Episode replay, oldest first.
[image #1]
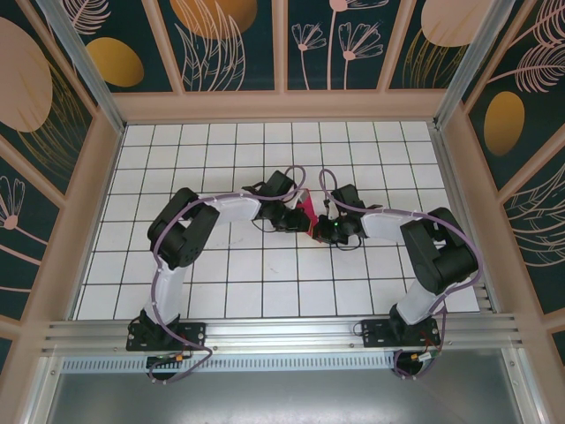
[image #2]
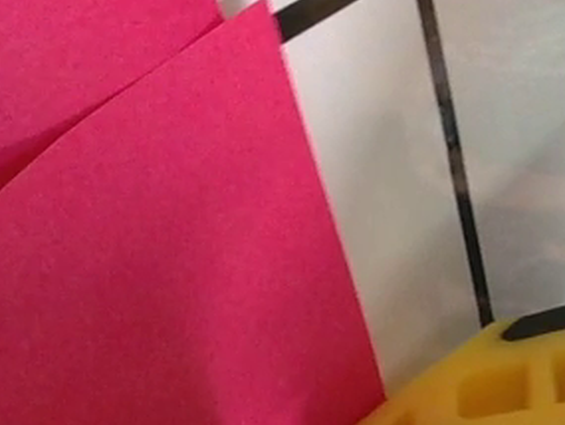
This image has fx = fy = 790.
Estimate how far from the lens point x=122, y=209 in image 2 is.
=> Roughly 82 mm
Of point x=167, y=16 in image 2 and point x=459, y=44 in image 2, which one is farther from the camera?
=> Point x=459, y=44 in image 2
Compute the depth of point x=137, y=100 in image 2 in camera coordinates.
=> Roughly 81 mm
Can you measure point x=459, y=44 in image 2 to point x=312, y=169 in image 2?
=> Roughly 39 mm
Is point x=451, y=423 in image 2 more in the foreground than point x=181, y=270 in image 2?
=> No
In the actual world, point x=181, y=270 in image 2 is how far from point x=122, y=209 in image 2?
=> Roughly 11 mm
